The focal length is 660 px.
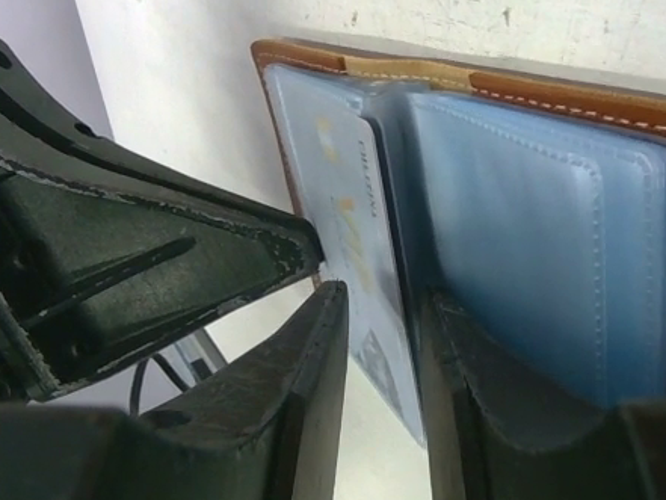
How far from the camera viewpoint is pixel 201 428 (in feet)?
0.233

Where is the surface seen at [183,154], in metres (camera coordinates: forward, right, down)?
(0.370, -0.082, -0.053)

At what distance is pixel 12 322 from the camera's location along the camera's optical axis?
7.29 inches

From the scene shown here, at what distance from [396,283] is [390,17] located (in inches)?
2.34

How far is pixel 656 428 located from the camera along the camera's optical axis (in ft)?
0.107

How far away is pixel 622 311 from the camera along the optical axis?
9.4cm

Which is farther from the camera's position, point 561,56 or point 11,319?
point 11,319

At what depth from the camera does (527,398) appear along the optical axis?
0.266ft

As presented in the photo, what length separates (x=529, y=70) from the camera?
0.357 feet

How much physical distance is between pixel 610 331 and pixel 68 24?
0.598 m

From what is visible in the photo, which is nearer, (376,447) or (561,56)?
(561,56)

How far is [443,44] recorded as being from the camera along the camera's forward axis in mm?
128

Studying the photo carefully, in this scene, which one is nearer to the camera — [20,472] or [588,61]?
[20,472]

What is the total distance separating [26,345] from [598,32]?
165 mm

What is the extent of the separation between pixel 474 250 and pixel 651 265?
0.043m

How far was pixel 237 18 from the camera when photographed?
226mm

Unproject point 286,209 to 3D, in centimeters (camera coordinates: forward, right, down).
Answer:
(24.7, -1.7, -1.5)

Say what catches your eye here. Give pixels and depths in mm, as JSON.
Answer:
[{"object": "light blue card", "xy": [357, 248], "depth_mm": 167}]
